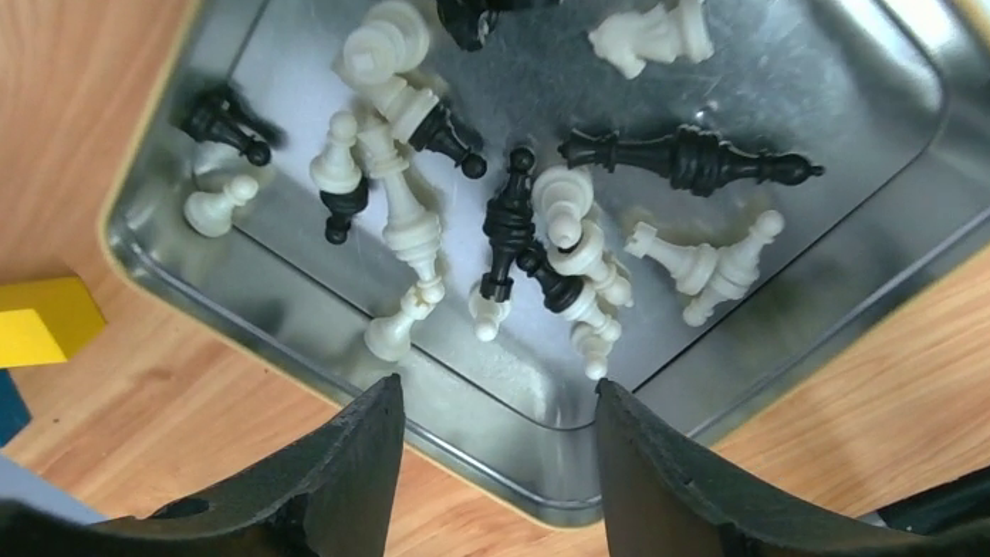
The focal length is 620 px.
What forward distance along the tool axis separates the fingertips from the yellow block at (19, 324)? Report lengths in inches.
2.3 in

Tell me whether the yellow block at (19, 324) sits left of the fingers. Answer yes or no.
Yes

